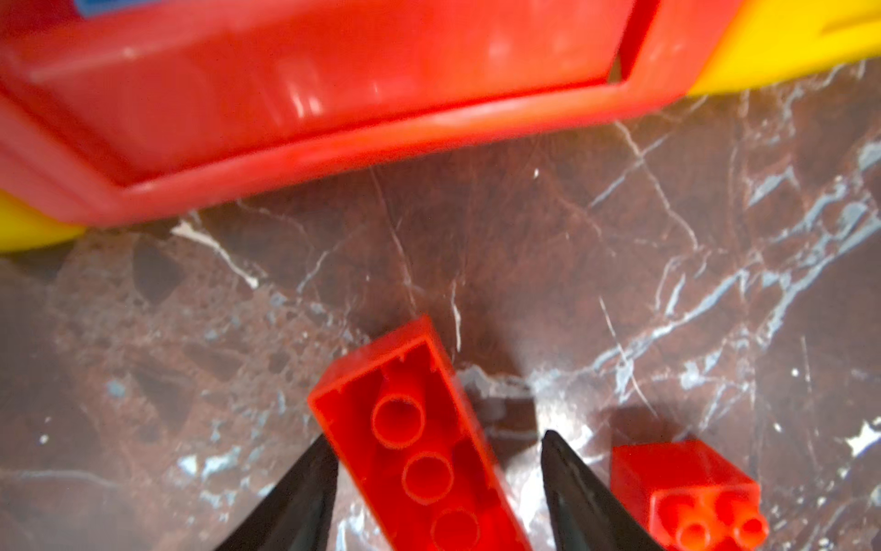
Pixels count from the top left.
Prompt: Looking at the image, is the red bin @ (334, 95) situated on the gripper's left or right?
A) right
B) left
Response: B) left

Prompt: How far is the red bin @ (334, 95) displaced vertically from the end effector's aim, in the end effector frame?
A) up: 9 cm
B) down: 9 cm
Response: A) up: 9 cm

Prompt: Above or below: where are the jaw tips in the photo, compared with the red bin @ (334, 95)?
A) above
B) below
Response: B) below

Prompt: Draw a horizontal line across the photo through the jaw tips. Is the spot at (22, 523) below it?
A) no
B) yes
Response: B) yes

